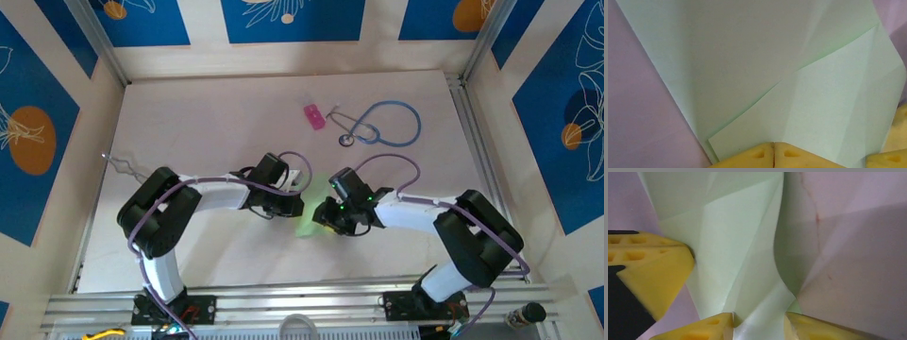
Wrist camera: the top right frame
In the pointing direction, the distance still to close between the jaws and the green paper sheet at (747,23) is 11mm.
